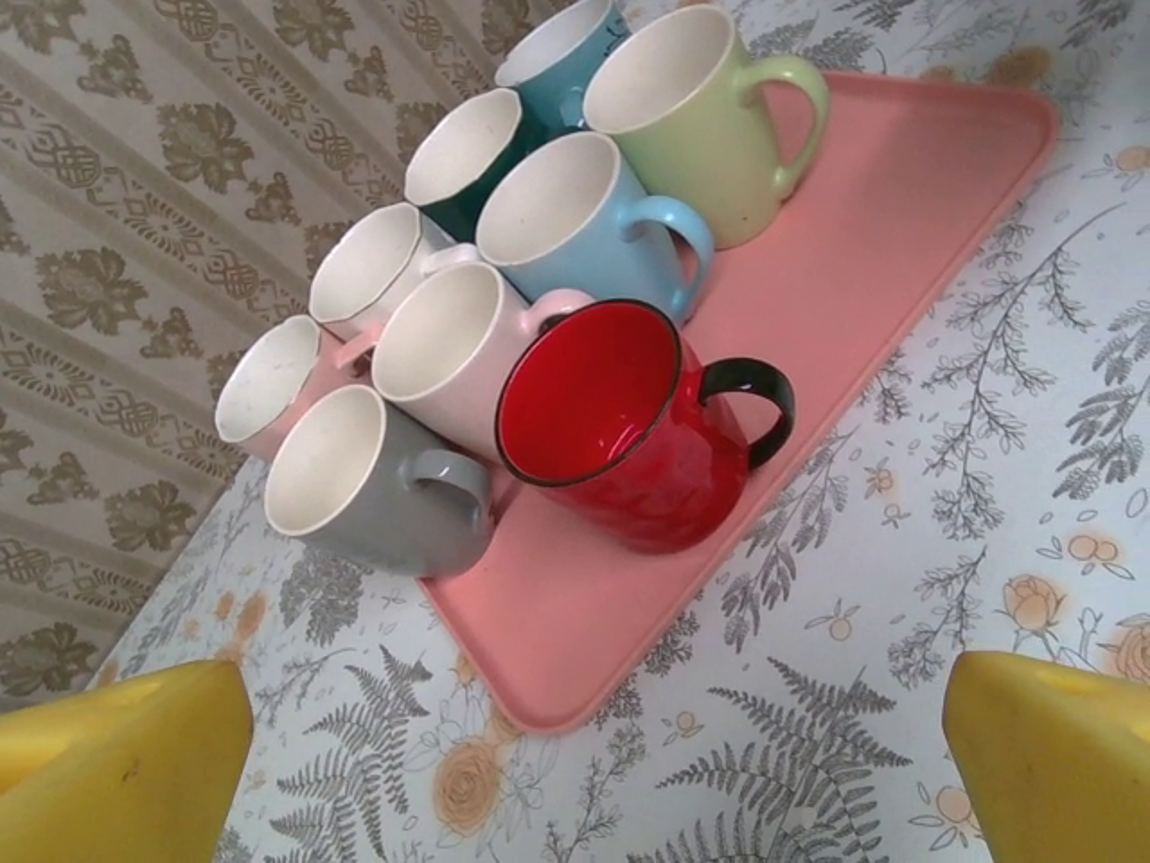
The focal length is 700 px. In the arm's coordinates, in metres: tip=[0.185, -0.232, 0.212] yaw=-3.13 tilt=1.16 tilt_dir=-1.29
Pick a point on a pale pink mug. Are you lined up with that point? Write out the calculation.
Pale pink mug: pixel (290, 369)
Where the gripper would land if lowered straight down: (905, 836)
Error right in the picture ≈ -0.254 m
Error up in the picture ≈ 0.242 m
Picture right, in the arm's axes = (cos(yaw), sin(yaw)) = (cos(-3.13), sin(-3.13)) = (-1.000, -0.012)
Picture up, in the arm's axes = (-sin(yaw), cos(yaw)) = (0.012, -1.000)
Move = error right × picture right + error up × picture up = -0.254 × (-1.000, -0.012) + 0.242 × (0.012, -1.000) = (0.257, -0.239) m
New position = tip + move = (0.185, -0.232) + (0.257, -0.239) = (0.442, -0.471) m
Distance to move = √(0.257² + (-0.239)²) = 0.351 m
Lined up (within 0.02 m)? 0.351 ≥ 0.02, so no
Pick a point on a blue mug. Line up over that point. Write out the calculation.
Blue mug: pixel (584, 250)
Where the gripper would land if lowered straight down: (905, 836)
Error right in the picture ≈ -0.057 m
Error up in the picture ≈ 0.225 m
Picture right, in the arm's axes = (cos(yaw), sin(yaw)) = (cos(-3.13), sin(-3.13)) = (-1.000, -0.012)
Picture up, in the arm's axes = (-sin(yaw), cos(yaw)) = (0.012, -1.000)
Move = error right × picture right + error up × picture up = -0.057 × (-1.000, -0.012) + 0.225 × (0.012, -1.000) = (0.060, -0.224) m
New position = tip + move = (0.185, -0.232) + (0.060, -0.224) = (0.245, -0.456) m
Distance to move = √(0.060² + (-0.224)²) = 0.232 m
Lined up already (within 0.02 m)? 0.232 ≥ 0.02, so no
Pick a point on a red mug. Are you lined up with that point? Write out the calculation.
Red mug: pixel (613, 423)
Where the gripper would land if lowered straight down: (905, 836)
Error right in the picture ≈ -0.083 m
Error up in the picture ≈ 0.180 m
Picture right, in the arm's axes = (cos(yaw), sin(yaw)) = (cos(-3.13), sin(-3.13)) = (-1.000, -0.012)
Picture up, in the arm's axes = (-sin(yaw), cos(yaw)) = (0.012, -1.000)
Move = error right × picture right + error up × picture up = -0.083 × (-1.000, -0.012) + 0.180 × (0.012, -1.000) = (0.085, -0.179) m
New position = tip + move = (0.185, -0.232) + (0.085, -0.179) = (0.270, -0.411) m
Distance to move = √(0.085² + (-0.179)²) = 0.198 m
Lined up (within 0.02 m)? 0.198 ≥ 0.02, so no
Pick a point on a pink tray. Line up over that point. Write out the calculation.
Pink tray: pixel (924, 160)
Where the gripper would land if lowered straight down: (905, 836)
Error right in the picture ≈ 0.090 m
Error up in the picture ≈ 0.290 m
Picture right, in the arm's axes = (cos(yaw), sin(yaw)) = (cos(-3.13), sin(-3.13)) = (-1.000, -0.012)
Picture up, in the arm's axes = (-sin(yaw), cos(yaw)) = (0.012, -1.000)
Move = error right × picture right + error up × picture up = 0.090 × (-1.000, -0.012) + 0.290 × (0.012, -1.000) = (-0.087, -0.291) m
New position = tip + move = (0.185, -0.232) + (-0.087, -0.291) = (0.098, -0.523) m
Distance to move = √((-0.087)² + (-0.291)²) = 0.304 m
Lined up already (within 0.02 m)? 0.304 ≥ 0.02, so no
